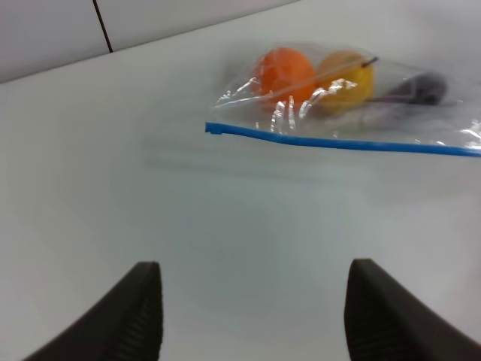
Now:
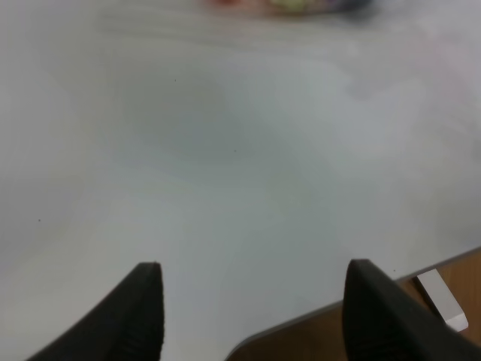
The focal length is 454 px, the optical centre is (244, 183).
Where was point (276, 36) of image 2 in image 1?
[336, 155]
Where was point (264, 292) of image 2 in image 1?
out of view
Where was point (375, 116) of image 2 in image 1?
[449, 275]
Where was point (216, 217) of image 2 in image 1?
out of view
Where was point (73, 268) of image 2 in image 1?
out of view
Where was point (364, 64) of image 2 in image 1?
[434, 193]
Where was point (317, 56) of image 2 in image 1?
[382, 184]
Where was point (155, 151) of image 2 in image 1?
[219, 343]
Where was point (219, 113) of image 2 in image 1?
[281, 280]
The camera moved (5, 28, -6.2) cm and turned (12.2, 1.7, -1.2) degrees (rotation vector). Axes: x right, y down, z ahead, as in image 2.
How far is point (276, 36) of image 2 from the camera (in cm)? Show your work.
Same point in image 1: (336, 155)
Lens distortion: small
With the camera's turn undone = (336, 155) rotated by (-12.2, -1.7, 1.2) degrees = (322, 254)
Disparity in y = 254 - 36 = 218 px
Pixels from centre = 254 - 183 = 71 px
Depth = (focal length × move down - pixels from centre × move ahead) / disparity = (454 × 28 - 71 × (-6.2)) / 218 = (12712 - (-440.2)) / 218 = 13152.2 / 218 = 60.3 cm
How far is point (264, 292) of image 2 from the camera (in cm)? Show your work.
Same point in image 1: out of view, so can't triangulate
Depth ≈ 38.2 cm
